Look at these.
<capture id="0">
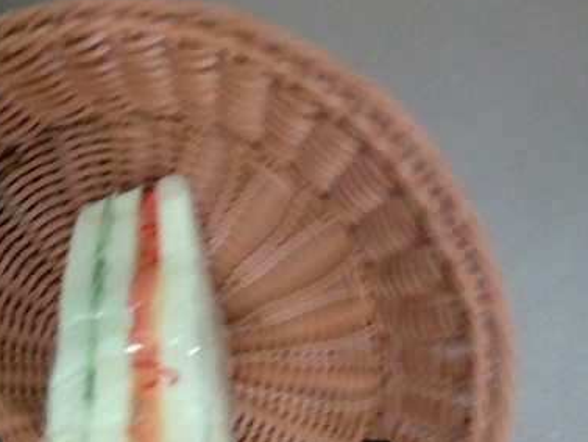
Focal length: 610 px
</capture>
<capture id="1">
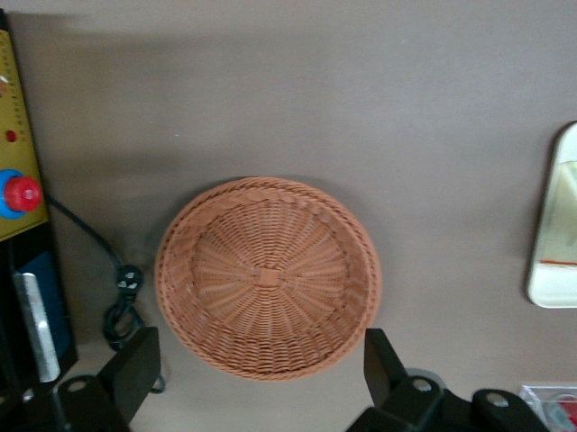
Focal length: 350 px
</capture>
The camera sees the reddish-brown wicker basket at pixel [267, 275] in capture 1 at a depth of 494 millimetres.
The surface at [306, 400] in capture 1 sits 576 millimetres from the camera.
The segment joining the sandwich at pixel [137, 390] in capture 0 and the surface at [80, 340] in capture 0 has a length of 31 millimetres.
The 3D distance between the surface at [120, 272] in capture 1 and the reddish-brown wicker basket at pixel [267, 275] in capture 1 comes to 206 millimetres.
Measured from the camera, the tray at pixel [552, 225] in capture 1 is 470 millimetres away.
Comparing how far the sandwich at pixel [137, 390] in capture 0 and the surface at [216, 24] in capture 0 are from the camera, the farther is the surface at [216, 24] in capture 0.
